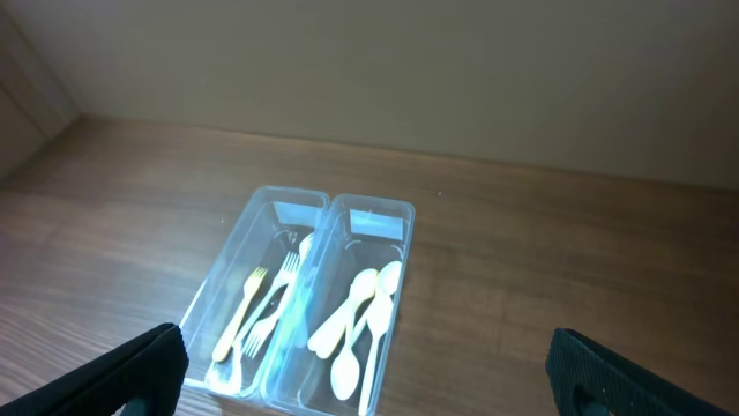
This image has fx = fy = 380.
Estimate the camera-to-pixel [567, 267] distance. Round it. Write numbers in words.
fifty-nine centimetres
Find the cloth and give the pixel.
not found
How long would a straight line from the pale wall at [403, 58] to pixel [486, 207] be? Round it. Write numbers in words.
thirty centimetres
